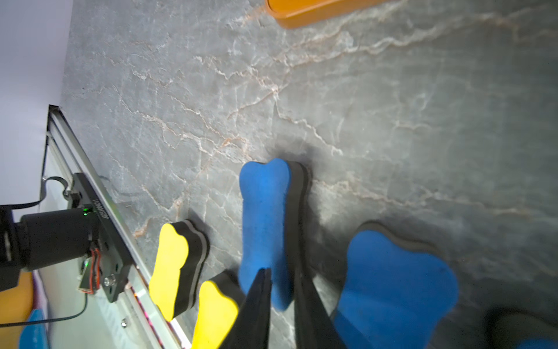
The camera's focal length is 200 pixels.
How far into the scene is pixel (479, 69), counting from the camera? 7.8 centimeters
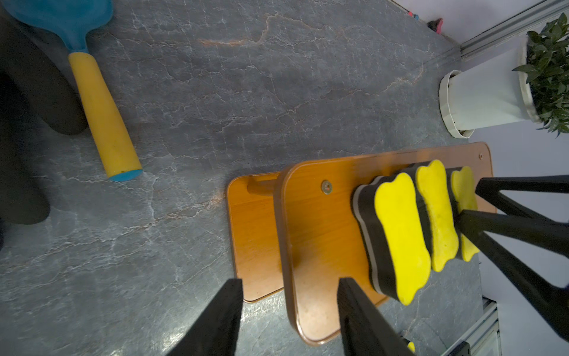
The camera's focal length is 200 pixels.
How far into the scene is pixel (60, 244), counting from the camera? 16.3 centimeters
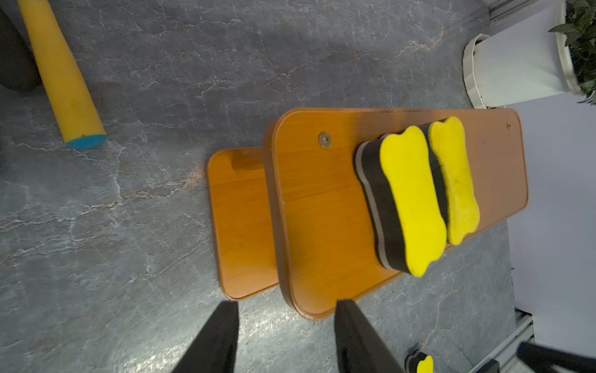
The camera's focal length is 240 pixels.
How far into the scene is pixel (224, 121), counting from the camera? 24.0 centimeters
